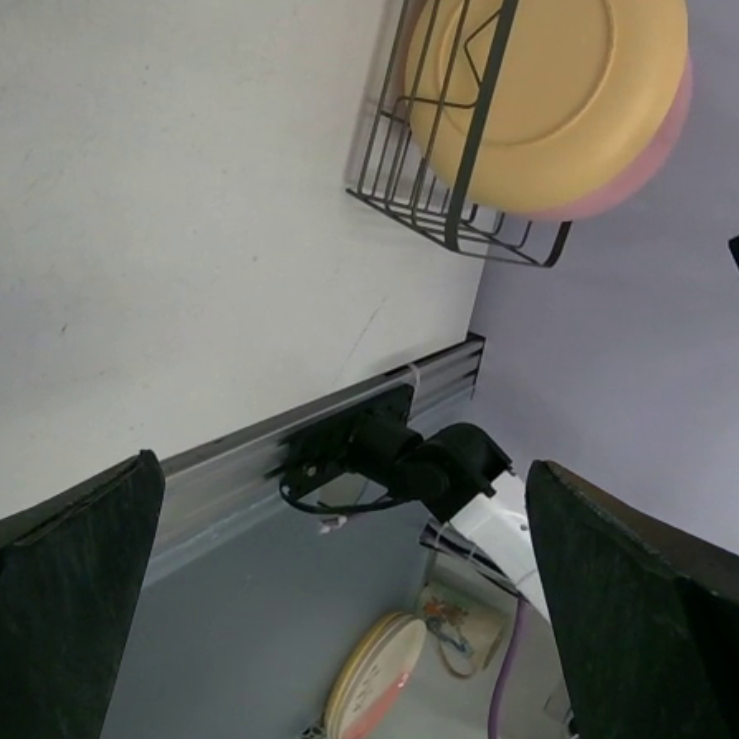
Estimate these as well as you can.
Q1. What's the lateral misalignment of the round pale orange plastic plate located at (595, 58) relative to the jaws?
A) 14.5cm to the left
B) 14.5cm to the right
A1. B

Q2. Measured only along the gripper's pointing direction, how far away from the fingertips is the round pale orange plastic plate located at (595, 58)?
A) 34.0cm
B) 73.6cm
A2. A

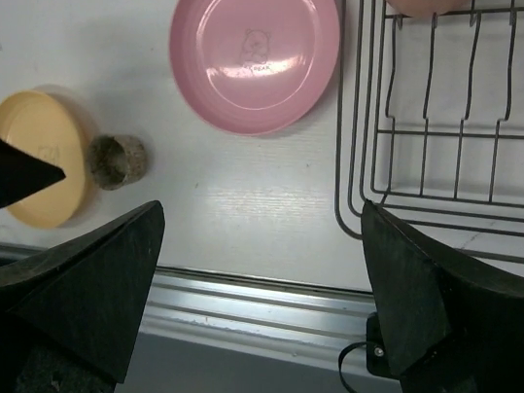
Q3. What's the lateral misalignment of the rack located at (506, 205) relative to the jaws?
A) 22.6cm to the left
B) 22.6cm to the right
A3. B

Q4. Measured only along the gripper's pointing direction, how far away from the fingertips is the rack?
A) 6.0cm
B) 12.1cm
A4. B

